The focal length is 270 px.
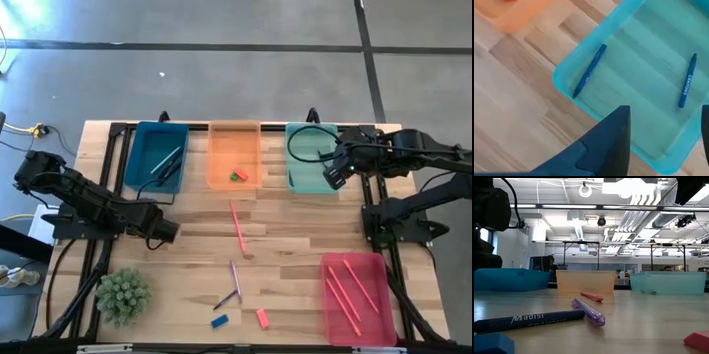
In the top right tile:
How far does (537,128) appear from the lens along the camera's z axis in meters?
0.384

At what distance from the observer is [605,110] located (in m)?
0.387

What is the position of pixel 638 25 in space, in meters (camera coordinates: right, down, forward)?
(0.073, -0.098, 0.410)

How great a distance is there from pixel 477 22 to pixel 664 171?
0.327 m

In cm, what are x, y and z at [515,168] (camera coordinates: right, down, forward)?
(-9.4, 10.1, 37.4)

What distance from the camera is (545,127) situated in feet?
1.260

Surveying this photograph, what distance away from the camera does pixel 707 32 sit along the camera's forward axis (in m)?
0.407

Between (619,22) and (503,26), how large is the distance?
0.159 meters

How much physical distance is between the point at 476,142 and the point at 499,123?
35 millimetres

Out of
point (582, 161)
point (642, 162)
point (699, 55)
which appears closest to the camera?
point (582, 161)

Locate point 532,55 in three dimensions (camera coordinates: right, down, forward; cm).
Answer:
(-8.1, -4.7, 40.3)

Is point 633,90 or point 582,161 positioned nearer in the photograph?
point 582,161

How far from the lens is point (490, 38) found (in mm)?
407

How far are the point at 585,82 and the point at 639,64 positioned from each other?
85 millimetres

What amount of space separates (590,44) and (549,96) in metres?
0.093

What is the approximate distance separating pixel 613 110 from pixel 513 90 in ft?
0.453

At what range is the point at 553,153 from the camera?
37.7cm

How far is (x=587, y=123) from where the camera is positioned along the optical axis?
0.385 meters

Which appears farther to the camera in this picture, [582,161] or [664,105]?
[664,105]

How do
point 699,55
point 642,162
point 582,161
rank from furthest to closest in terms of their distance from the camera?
point 699,55
point 642,162
point 582,161

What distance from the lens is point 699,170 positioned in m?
0.370

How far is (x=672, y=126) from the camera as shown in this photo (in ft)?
1.254
